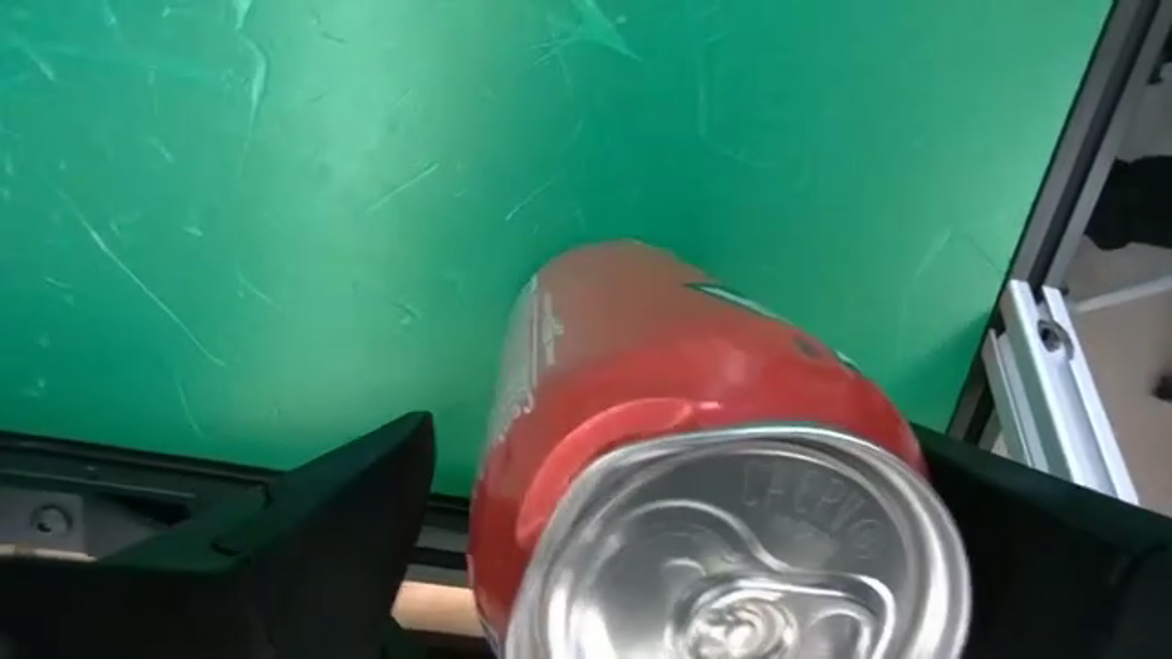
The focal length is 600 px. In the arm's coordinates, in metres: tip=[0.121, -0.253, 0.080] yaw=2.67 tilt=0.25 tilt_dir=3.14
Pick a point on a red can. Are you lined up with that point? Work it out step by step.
Red can: pixel (678, 403)
Spot straight below the gripper: (647, 439)
Offset right in the picture ≈ -0.011 m (measured in the arm's xy plane; from this camera angle, the point appears right of the landing spot)
Offset up in the picture ≈ 0.024 m
Picture right, in the arm's axes = (cos(yaw), sin(yaw)) = (cos(2.67), sin(2.67)) = (-0.891, 0.454)
Picture up, in the arm's axes = (-sin(yaw), cos(yaw)) = (-0.454, -0.891)
Move = offset right × picture right + offset up × picture up = -0.011 × (-0.891, 0.454) + 0.024 × (-0.454, -0.891) = (-0.001, -0.026) m
Goal = tip + move = (0.121, -0.253) + (-0.001, -0.026) = (0.120, -0.279) m
Length of the move = √((-0.001)² + (-0.026)²) = 0.026 m
Lined up (within 0.02 m)? 0.026 ≥ 0.02, so no
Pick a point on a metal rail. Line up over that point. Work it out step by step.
Metal rail: pixel (1035, 367)
Spot straight below the gripper: (647, 439)
Offset right in the picture ≈ 0.128 m
Offset up in the picture ≈ -0.004 m
Picture right, in the arm's axes = (cos(yaw), sin(yaw)) = (cos(2.67), sin(2.67)) = (-0.891, 0.454)
Picture up, in the arm's axes = (-sin(yaw), cos(yaw)) = (-0.454, -0.891)
Move = offset right × picture right + offset up × picture up = 0.128 × (-0.891, 0.454) + (-0.004) × (-0.454, -0.891) = (-0.112, 0.062) m
Goal = tip + move = (0.121, -0.253) + (-0.112, 0.062) = (0.009, -0.191) m
Length of the move = √((-0.112)² + 0.062²) = 0.128 m
Lined up already (within 0.02 m)? 0.128 ≥ 0.02, so no
